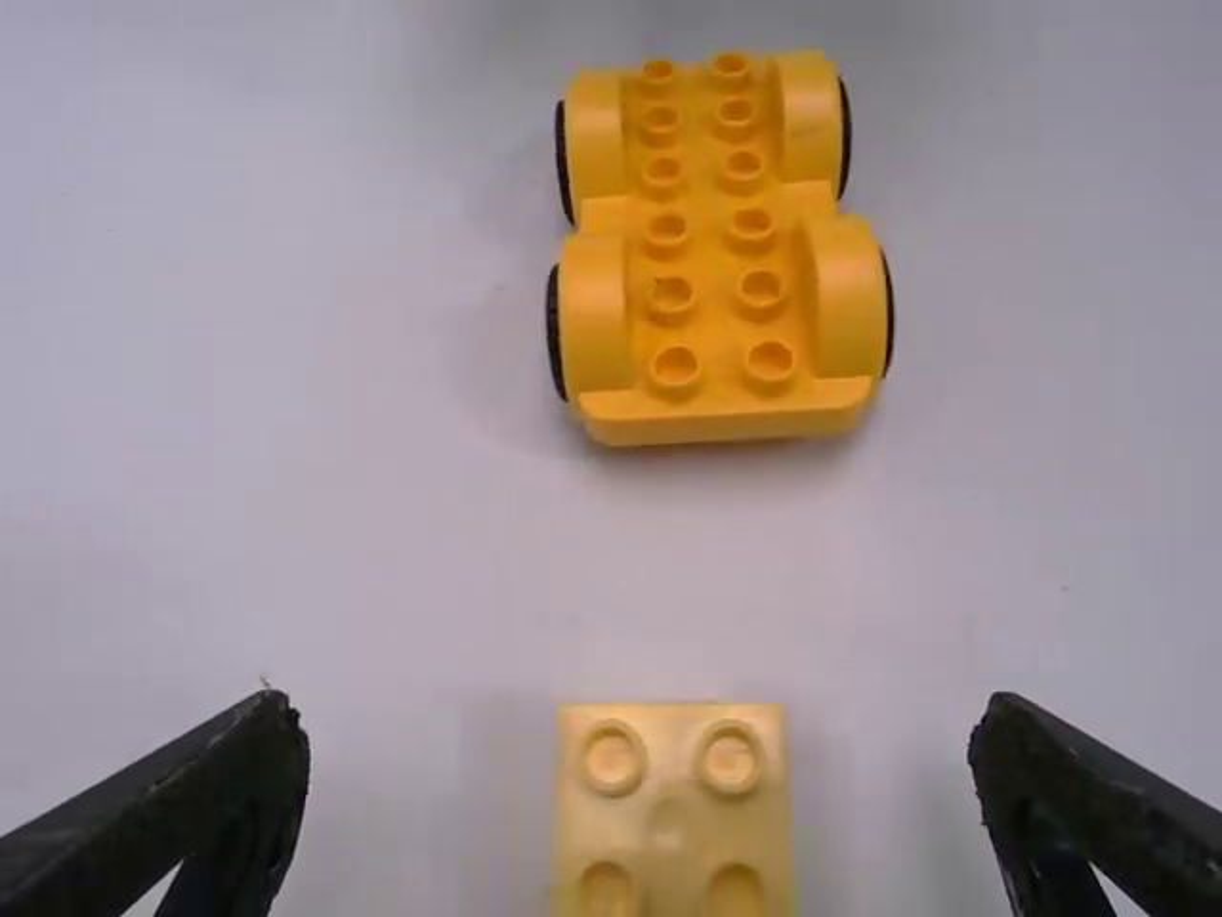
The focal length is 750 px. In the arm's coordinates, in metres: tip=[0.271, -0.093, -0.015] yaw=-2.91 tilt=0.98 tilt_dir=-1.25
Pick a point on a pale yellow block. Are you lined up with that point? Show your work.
Pale yellow block: at (669, 812)
Going straight down, the gripper lands at: (639, 746)
Gap right in the image: about 0.004 m
Gap up in the image: about -0.009 m
Image right, in the arm's axes = (cos(yaw), sin(yaw)) = (cos(-2.91), sin(-2.91)) = (-0.973, -0.230)
Image up, in the arm's axes = (-sin(yaw), cos(yaw)) = (0.230, -0.973)
Move = gap right * image right + gap up * image up = 0.004 * (-0.973, -0.230) + (-0.009) * (0.230, -0.973) = (-0.006, 0.008) m
Target = tip + move = (0.271, -0.093) + (-0.006, 0.008) = (0.265, -0.085) m
Distance to move = sqrt((-0.006)^2 + 0.008^2) = 0.010 m
Lined up (within 0.02 m)? 0.010 < 0.02, so yes
